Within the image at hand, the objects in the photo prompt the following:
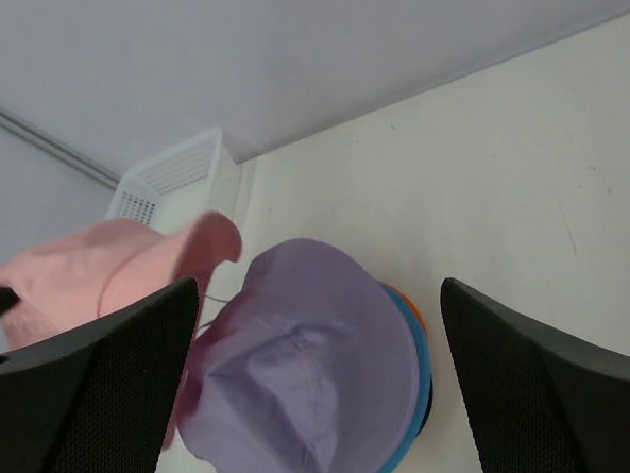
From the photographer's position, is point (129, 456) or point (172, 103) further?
point (172, 103)

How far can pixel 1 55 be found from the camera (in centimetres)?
72.1

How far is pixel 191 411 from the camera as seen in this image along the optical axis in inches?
12.77

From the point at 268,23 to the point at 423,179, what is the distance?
32.9 centimetres

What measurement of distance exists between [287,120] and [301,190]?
0.499 ft

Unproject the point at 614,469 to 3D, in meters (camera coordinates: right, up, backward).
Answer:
(0.047, -0.036, -0.064)

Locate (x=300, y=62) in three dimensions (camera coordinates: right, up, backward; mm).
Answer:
(-24, 287, -681)

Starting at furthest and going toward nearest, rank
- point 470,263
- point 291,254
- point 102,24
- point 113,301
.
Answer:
point 102,24 → point 470,263 → point 291,254 → point 113,301

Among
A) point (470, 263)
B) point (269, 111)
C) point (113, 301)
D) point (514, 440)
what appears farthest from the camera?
point (269, 111)

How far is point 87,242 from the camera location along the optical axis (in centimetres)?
30.4

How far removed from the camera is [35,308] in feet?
0.934

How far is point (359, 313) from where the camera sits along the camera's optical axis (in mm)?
375

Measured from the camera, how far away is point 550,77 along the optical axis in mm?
561

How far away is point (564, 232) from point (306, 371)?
345 millimetres

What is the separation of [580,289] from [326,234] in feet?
1.197

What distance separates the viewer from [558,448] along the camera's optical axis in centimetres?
7.4

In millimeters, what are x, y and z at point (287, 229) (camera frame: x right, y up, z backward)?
(-48, 13, -735)

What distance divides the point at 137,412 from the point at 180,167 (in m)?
0.899

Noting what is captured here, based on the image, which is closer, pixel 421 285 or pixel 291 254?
pixel 291 254

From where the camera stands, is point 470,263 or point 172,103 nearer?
point 470,263

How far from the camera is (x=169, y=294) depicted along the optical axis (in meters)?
0.123

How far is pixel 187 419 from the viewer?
12.85 inches

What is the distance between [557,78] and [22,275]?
64.3 cm
